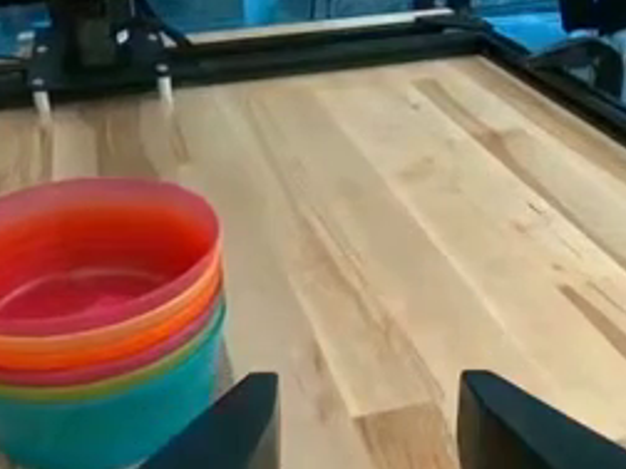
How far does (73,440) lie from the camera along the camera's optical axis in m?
0.31

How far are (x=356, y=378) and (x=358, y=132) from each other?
0.31m

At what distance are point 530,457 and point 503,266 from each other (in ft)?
1.28

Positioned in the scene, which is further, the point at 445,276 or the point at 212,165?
the point at 212,165

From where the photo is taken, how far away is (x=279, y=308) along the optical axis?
0.43 meters

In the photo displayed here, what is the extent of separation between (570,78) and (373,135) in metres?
0.19

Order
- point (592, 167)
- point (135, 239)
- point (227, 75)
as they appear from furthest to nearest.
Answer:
point (227, 75)
point (592, 167)
point (135, 239)

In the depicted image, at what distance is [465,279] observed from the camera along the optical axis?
0.45m

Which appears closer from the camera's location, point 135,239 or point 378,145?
point 135,239

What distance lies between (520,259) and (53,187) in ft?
0.85

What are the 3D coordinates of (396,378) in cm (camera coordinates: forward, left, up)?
(37.3, -3.9, -6.7)

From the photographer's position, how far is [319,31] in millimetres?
836

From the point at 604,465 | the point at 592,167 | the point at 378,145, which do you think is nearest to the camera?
the point at 604,465

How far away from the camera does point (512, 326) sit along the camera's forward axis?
40.6 cm

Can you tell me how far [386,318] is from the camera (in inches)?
16.38

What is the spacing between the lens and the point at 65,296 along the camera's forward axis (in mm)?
365

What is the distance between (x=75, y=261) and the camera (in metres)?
0.38

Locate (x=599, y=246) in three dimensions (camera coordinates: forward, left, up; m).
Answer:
(0.474, -0.168, -0.008)

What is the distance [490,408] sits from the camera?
0.09 meters

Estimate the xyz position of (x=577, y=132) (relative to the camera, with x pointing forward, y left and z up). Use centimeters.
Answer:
(63.3, -20.6, 7.9)

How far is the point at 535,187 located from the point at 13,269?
34.2cm

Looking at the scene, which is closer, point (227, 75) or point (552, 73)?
point (552, 73)

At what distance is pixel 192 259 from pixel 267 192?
20.8 centimetres
